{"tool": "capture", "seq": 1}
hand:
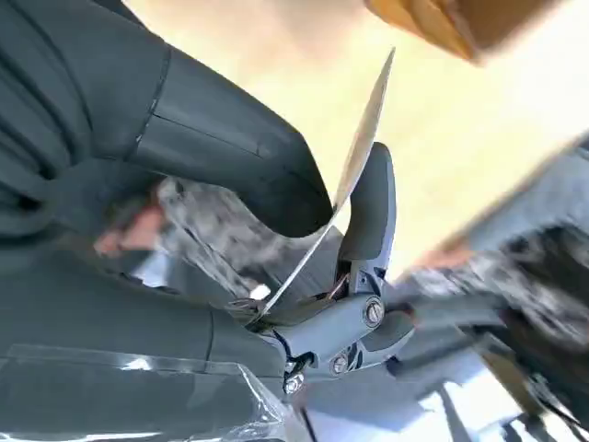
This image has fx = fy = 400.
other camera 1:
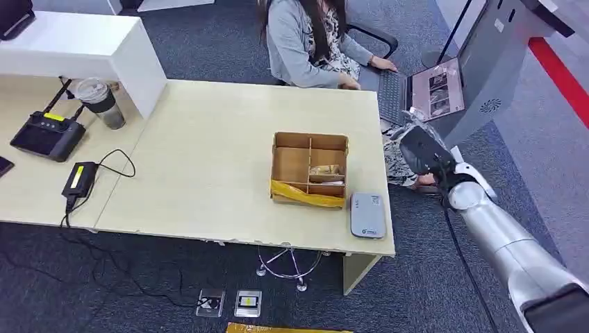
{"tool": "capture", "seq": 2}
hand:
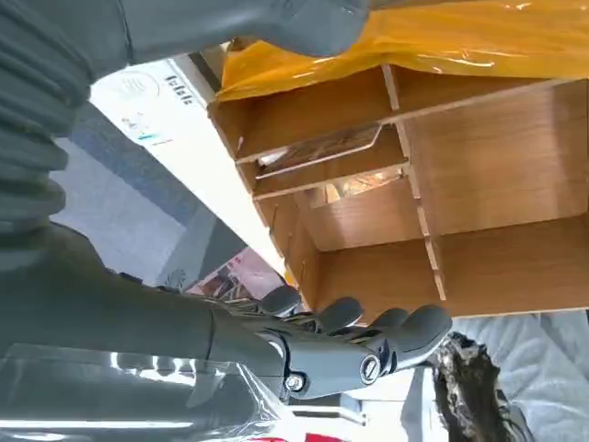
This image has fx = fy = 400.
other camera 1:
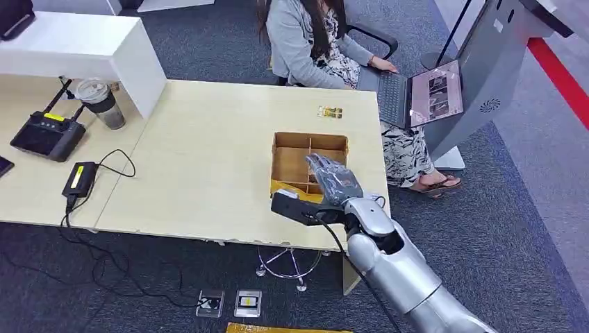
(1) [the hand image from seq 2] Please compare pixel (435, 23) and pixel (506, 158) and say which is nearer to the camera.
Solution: Pixel (435, 23).
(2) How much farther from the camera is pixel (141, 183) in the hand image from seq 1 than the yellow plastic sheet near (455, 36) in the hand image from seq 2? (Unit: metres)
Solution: 0.934 m.
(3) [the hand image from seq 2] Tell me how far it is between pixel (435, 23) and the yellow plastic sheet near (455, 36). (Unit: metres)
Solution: 0.013 m.
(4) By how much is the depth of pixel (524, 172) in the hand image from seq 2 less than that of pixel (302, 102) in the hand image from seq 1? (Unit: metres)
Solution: 0.112 m.
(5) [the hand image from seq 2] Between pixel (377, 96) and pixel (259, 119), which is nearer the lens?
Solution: Pixel (377, 96).
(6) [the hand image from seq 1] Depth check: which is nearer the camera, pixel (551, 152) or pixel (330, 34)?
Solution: Pixel (330, 34).
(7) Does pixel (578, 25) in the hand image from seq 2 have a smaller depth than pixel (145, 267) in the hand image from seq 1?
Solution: Yes.
